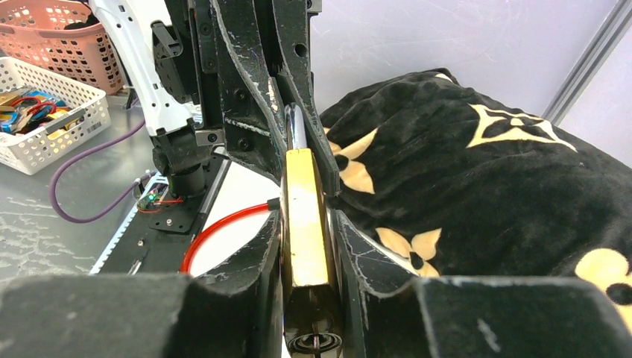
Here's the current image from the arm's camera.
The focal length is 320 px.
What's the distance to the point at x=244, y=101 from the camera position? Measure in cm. 18.9 centimetres
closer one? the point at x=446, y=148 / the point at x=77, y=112 The point at x=446, y=148
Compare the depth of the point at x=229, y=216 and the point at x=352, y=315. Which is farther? The point at x=229, y=216
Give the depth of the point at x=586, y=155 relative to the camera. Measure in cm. 40.9 centimetres
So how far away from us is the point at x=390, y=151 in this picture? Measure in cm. 49.0 centimetres
